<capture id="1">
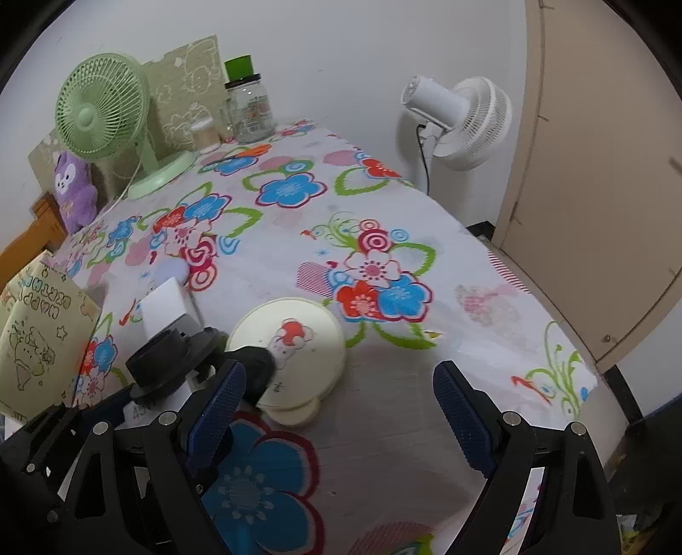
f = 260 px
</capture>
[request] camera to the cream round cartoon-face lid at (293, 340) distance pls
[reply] About 14.8 centimeters
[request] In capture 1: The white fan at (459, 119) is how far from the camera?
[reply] About 48.6 centimeters
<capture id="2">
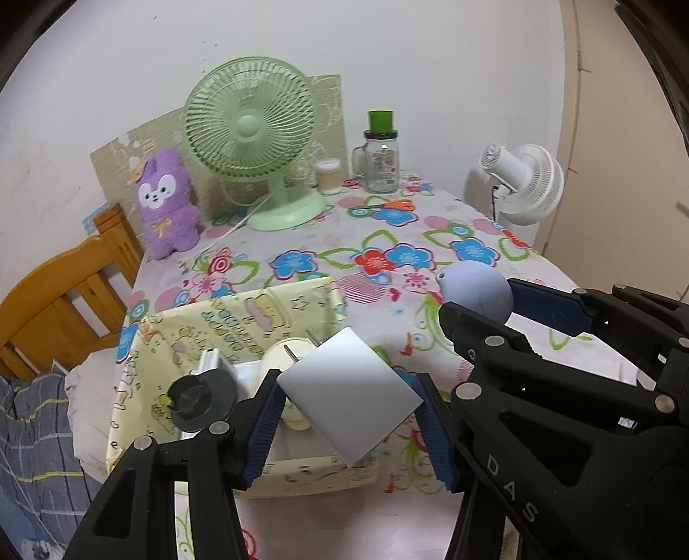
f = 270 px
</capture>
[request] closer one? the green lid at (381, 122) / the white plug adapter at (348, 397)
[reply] The white plug adapter
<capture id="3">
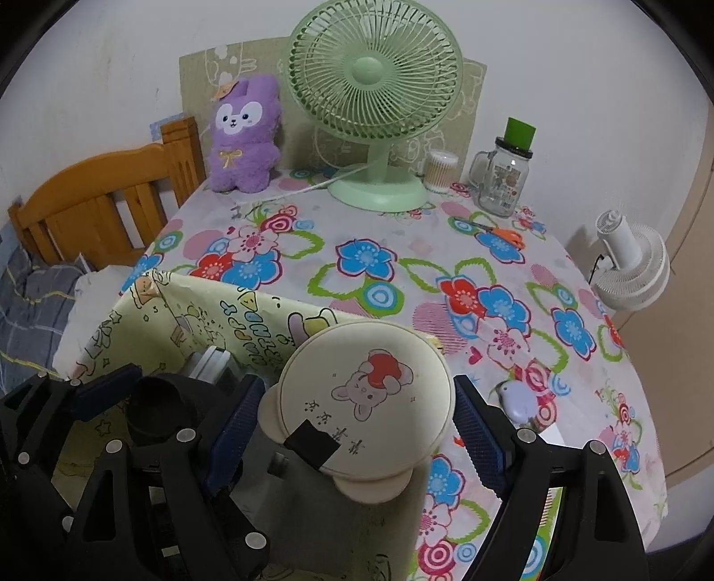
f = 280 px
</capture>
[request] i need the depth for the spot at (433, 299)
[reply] About 28.3 centimeters
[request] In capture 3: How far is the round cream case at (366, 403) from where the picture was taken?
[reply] About 10.3 centimeters
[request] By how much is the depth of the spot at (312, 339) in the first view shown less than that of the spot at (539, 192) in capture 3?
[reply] 38.8 centimeters
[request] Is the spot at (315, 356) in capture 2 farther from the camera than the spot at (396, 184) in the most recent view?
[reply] Nope
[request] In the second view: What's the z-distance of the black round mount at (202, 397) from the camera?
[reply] About 18.3 centimeters
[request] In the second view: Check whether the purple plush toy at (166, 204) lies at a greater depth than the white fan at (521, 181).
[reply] Nope
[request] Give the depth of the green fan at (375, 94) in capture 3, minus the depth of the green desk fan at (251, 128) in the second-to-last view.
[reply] -9.4 centimeters
